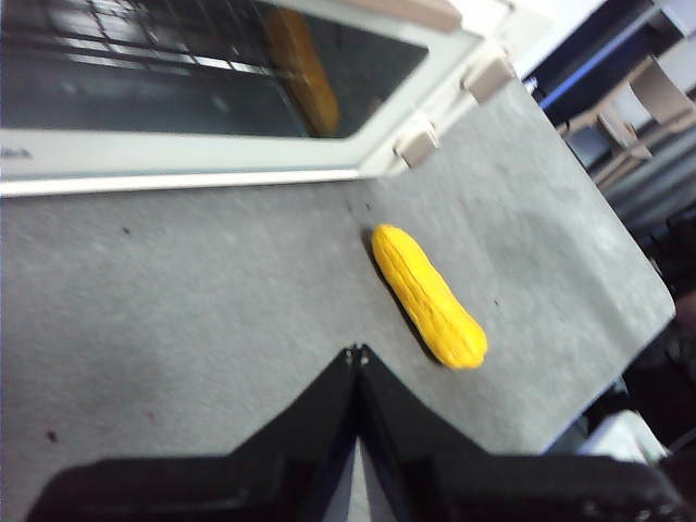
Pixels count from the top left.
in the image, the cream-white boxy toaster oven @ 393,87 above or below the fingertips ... above
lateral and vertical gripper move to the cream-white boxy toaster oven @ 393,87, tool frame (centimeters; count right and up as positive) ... 2.4, 6.4
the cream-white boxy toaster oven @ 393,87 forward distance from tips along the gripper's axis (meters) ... 0.249
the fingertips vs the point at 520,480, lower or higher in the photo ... higher
